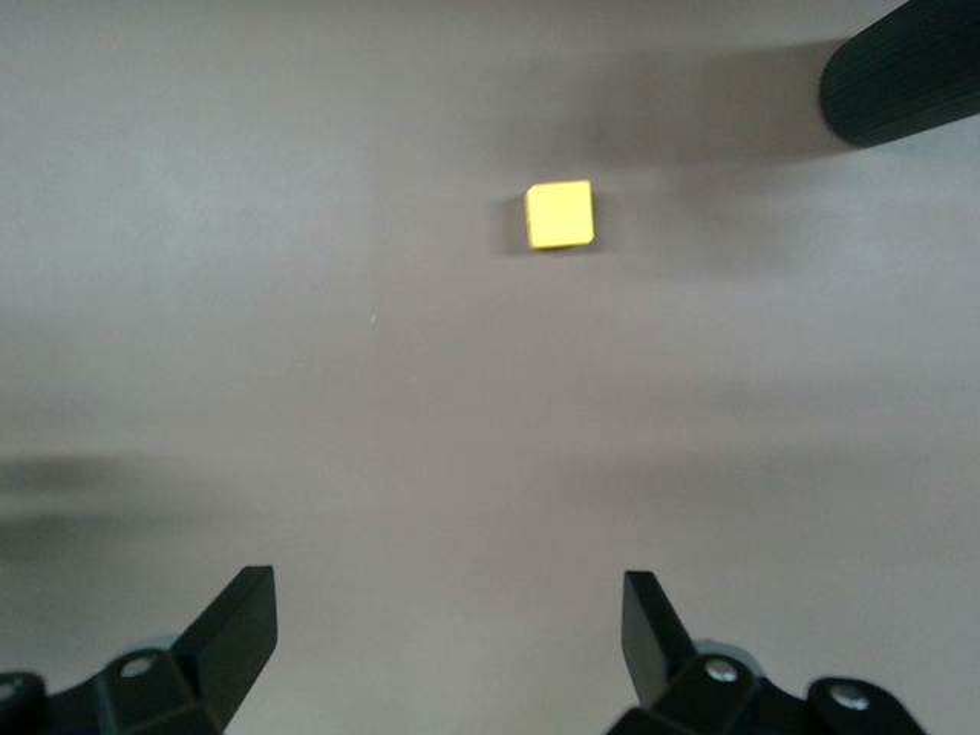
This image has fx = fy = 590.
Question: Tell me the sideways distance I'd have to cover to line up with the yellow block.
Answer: Right: 6.5 centimetres.

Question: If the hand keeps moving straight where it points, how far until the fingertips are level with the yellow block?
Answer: 33.8 centimetres.

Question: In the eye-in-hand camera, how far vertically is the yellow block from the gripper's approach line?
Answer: Up: 15.5 centimetres.

